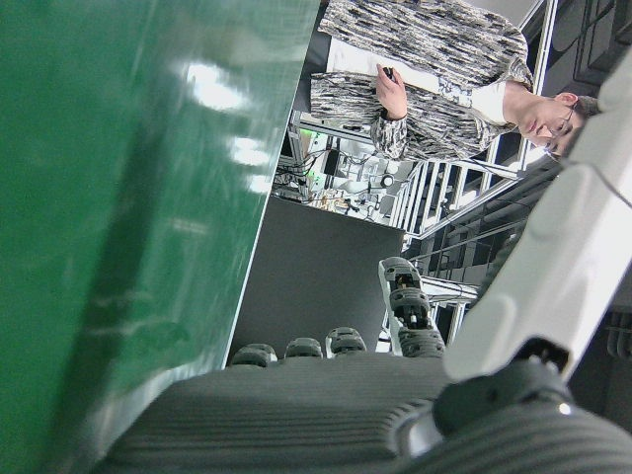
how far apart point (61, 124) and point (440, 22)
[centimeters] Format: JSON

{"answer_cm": 147.9}

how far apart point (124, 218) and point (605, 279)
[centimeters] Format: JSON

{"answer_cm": 11.2}

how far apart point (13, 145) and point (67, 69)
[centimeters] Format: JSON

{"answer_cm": 1.8}

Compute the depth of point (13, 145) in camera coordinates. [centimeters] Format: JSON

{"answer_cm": 7.8}

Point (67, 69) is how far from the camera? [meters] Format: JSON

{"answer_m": 0.086}

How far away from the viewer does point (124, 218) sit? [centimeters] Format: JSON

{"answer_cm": 12.0}

